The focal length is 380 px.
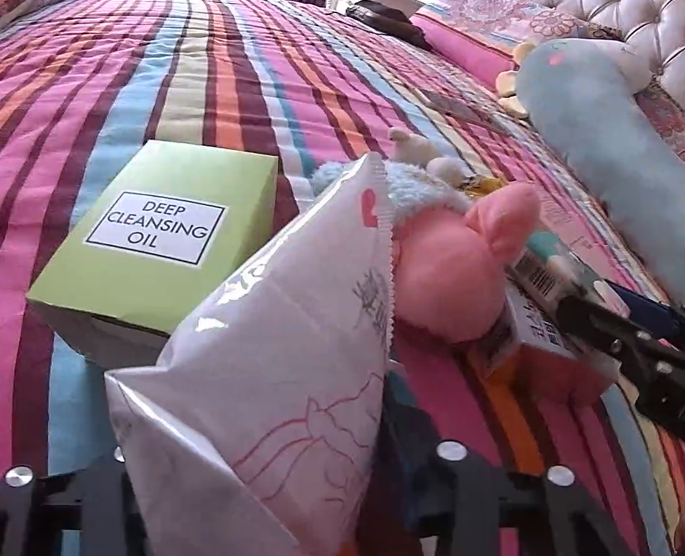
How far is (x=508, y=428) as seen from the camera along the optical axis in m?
0.150

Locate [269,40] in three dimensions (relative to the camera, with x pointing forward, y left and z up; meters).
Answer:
(0.466, 0.094, 0.346)

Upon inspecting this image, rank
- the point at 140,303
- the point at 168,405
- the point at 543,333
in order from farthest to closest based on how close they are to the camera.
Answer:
the point at 543,333 → the point at 140,303 → the point at 168,405

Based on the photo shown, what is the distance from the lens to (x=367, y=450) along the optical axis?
0.276 ft

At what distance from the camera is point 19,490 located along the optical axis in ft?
0.156

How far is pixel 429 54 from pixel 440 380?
38.76 inches

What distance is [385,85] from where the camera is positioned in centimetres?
44.9

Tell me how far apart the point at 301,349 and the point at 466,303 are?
0.085m

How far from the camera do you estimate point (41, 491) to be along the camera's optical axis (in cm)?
5.2

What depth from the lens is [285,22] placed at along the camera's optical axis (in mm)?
610

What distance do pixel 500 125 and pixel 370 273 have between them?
22.50 inches

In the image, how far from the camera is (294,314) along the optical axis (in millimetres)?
77

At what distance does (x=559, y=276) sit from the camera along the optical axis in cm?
15.5

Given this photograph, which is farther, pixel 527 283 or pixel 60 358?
pixel 527 283

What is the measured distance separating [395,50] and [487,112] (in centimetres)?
29.0

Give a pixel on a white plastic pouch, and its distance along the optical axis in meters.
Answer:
[266, 334], 0.072 meters

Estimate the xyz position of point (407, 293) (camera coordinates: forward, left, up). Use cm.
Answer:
(14.8, -2.5, -0.6)

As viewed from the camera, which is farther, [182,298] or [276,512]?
[182,298]
